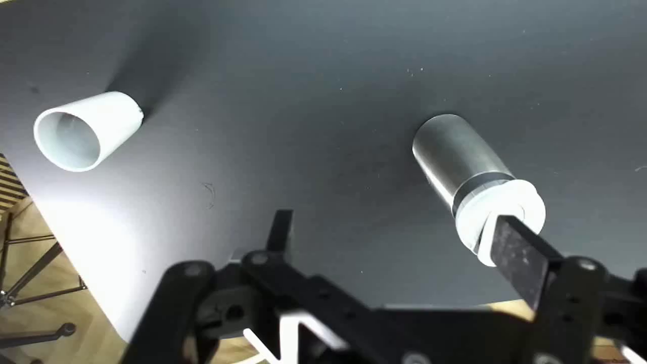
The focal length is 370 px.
> farther from camera: the spot at x=600, y=141 or the lid seen at x=505, y=197?
spot at x=600, y=141
> How far off is the spot at x=490, y=102 from the lid seen at x=505, y=197, in centimeters?
25.5
> Verify: the spot at x=42, y=182 has smaller depth from the camera than the spot at x=399, y=27. Yes or no?
No.
> Depth-wise, which is further back, the spot at x=150, y=327 or the spot at x=532, y=130?
spot at x=532, y=130
> How far away does the spot at x=490, y=102 sit from the point where this was shot, in centimeters?
56.8
